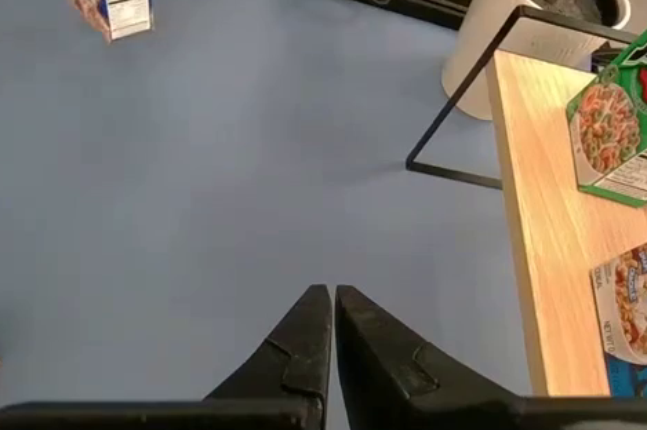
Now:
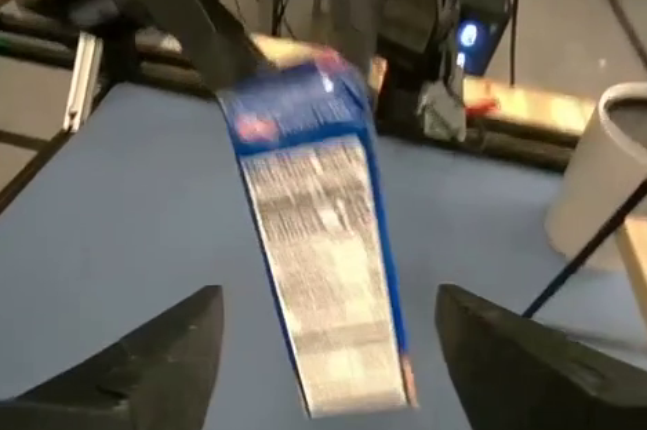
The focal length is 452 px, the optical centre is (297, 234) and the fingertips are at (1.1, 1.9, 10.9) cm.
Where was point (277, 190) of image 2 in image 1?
out of view
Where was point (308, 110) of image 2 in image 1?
out of view
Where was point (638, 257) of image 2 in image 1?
[499, 83]
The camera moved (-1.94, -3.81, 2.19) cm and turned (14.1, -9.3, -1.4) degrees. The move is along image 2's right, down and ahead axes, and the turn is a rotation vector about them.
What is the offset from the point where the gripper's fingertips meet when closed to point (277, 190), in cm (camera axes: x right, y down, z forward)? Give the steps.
In image 1: out of view, so can't triangulate
Depth ≈ 13.6 cm
Right of the camera = (x - centre x) · depth / focal length = (277 - 297) · 13.6 / 452 = -0.6 cm
Down from the camera = (y - centre y) · depth / focal length = (190 - 234) · 13.6 / 452 = -1.3 cm
Offset = (right, down, depth) - fingertips = (-0.6, -1.3, 13.6) - (1.1, 1.9, 10.9) = (-1.7, -3.2, 2.7) cm
Would the fingertips close on that exact spot? no
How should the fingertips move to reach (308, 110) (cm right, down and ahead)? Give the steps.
In image 1: out of view, so can't triangulate
Depth ≈ 12.8 cm
Right of the camera = (x - centre x) · depth / focal length = (308 - 297) · 12.8 / 452 = 0.3 cm
Down from the camera = (y - centre y) · depth / focal length = (110 - 234) · 12.8 / 452 = -3.5 cm
Offset = (right, down, depth) - fingertips = (0.3, -3.5, 12.8) - (1.1, 1.9, 10.9) = (-0.8, -5.4, 1.9) cm
Would the fingertips close on that exact spot? no
